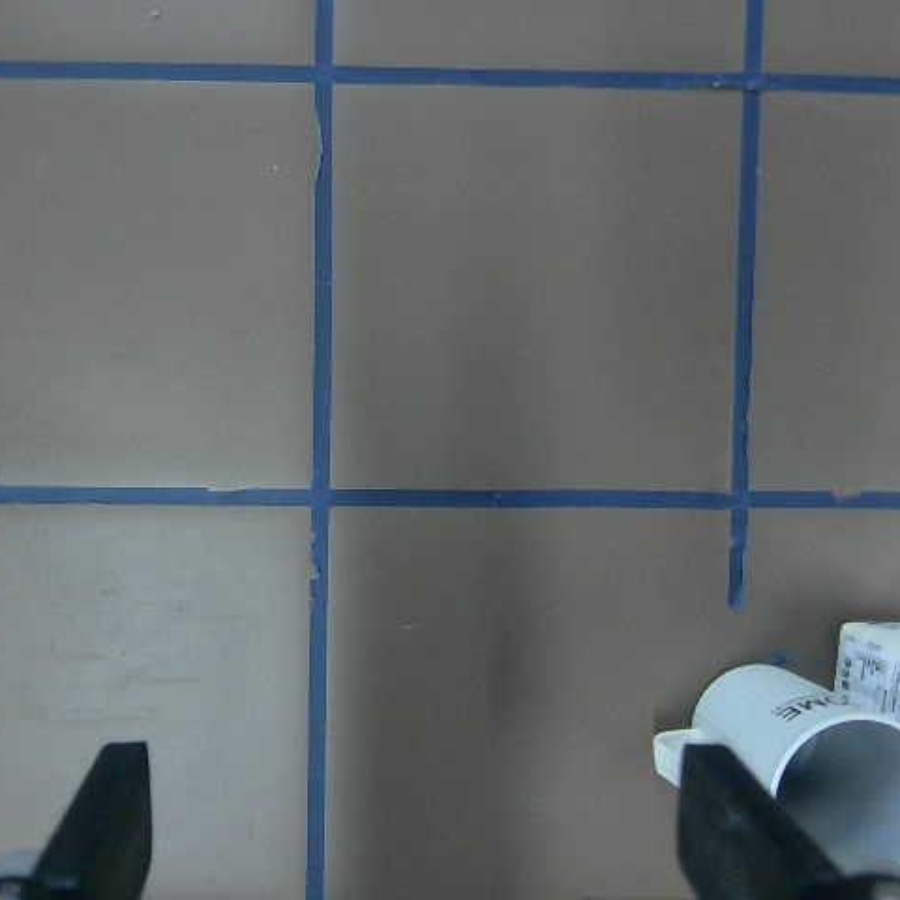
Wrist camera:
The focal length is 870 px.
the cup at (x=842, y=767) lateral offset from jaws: right 25 centimeters
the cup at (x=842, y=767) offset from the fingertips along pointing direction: 29 centimeters
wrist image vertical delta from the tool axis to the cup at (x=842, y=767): down 15 centimeters
